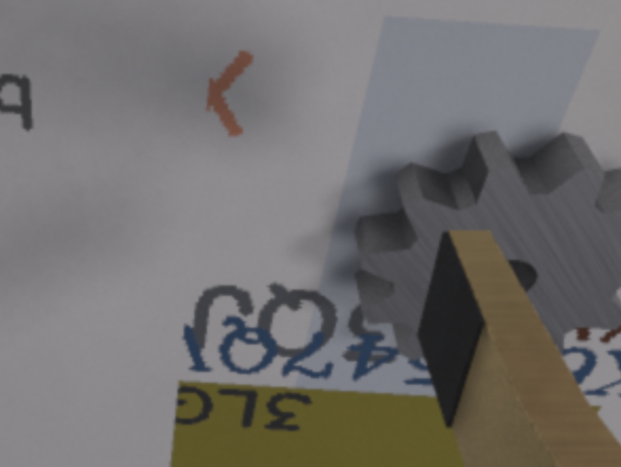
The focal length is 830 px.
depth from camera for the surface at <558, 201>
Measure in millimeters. 153 millimetres
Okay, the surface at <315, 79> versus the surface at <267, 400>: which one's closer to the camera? The surface at <315, 79>
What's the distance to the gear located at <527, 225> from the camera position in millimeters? 156 millimetres
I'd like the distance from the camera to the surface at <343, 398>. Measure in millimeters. 205 millimetres
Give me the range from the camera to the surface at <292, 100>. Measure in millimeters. 145 millimetres
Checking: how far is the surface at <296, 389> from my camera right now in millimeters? 201 millimetres
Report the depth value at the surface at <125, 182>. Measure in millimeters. 154 millimetres
